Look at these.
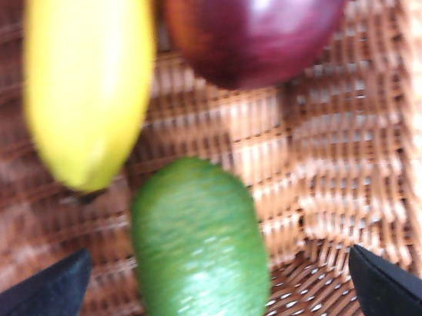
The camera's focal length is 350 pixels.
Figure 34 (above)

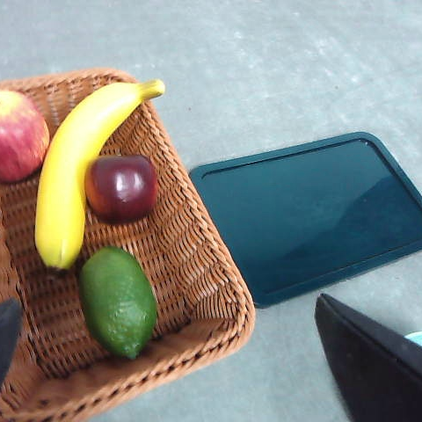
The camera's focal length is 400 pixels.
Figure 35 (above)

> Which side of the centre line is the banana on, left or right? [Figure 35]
Left.
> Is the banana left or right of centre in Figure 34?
Left.
